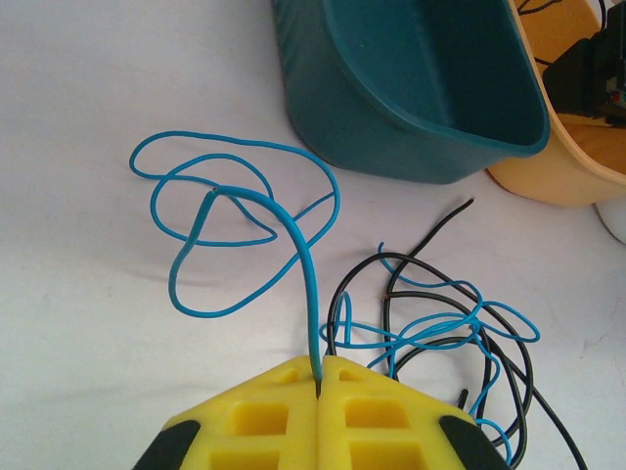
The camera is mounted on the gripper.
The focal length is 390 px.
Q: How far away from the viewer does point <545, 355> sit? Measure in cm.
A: 25.7 centimeters.
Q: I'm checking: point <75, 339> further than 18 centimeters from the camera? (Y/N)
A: N.
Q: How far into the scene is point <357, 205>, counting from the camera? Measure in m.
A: 0.220 meters.
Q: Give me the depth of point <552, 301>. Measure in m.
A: 0.283 meters.
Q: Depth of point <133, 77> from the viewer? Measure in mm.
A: 179 millimeters.
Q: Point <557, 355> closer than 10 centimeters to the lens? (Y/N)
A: N.
